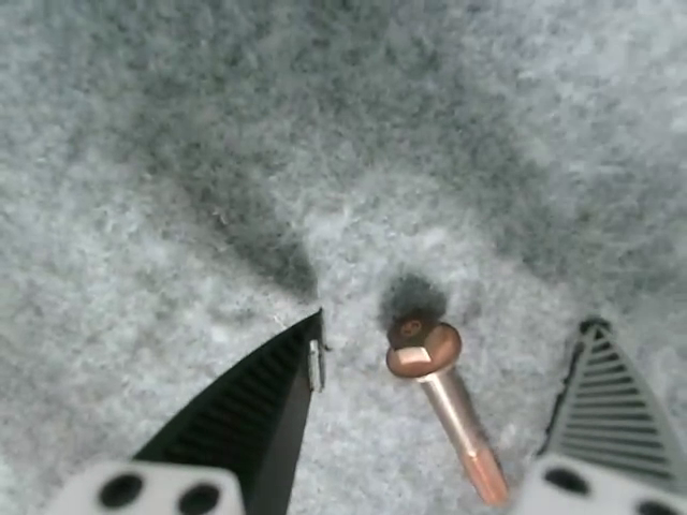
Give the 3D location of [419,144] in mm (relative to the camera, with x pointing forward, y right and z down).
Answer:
(115, 18, -27)

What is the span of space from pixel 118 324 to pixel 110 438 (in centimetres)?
4.2

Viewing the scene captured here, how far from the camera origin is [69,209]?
0.125 metres

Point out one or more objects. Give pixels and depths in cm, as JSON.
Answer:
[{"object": "bolt", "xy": [447, 403], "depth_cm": 13.8}]

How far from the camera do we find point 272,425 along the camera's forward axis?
94 mm

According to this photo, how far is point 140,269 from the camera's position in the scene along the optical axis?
0.428 feet

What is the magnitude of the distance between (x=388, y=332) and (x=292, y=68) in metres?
0.073

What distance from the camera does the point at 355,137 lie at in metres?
0.115

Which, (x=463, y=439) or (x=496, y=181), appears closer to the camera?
(x=496, y=181)

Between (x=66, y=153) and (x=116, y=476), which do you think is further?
(x=66, y=153)

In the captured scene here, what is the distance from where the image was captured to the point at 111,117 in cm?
11.5

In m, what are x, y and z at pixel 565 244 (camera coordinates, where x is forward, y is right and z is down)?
(0.125, 0.057, -0.004)

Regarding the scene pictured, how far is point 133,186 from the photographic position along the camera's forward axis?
0.399 feet

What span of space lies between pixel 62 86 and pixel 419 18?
0.083 metres

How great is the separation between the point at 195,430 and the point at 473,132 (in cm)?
8.8

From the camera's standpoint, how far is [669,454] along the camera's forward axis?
0.259 ft

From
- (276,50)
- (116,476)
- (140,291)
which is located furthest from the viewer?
(140,291)

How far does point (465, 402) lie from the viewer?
14.2 cm
